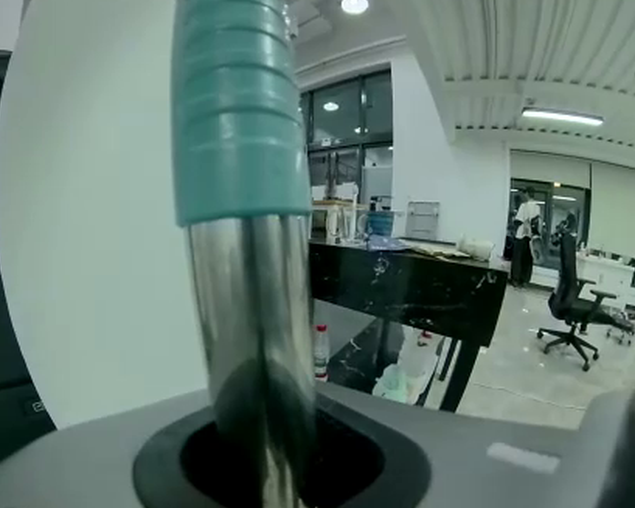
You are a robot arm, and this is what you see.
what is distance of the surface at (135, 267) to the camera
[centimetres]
Estimated at 14.9 centimetres.
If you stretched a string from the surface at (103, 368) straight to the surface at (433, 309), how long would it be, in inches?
Just about 20.8 inches.
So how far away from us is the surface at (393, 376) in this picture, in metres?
It's roughly 0.627 metres from the lens.
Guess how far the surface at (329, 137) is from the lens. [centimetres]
Approximately 613.4 centimetres.
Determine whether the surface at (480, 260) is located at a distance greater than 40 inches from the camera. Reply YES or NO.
NO
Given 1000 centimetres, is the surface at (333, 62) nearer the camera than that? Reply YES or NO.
YES
